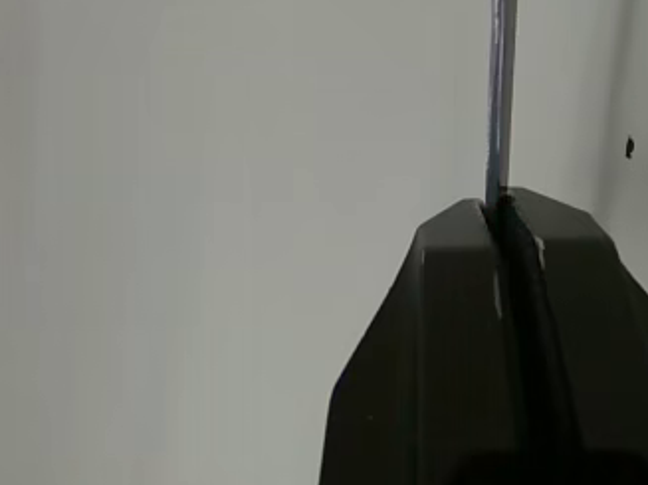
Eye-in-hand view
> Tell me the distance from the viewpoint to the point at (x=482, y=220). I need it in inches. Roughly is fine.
3 in
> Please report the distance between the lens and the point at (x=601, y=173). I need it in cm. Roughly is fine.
13 cm
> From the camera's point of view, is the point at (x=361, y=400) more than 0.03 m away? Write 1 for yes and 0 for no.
1
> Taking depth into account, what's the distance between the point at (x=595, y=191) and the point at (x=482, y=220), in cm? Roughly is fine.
6 cm
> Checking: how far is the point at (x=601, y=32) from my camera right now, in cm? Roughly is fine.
13 cm
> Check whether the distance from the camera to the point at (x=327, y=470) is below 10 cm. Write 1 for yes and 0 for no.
1
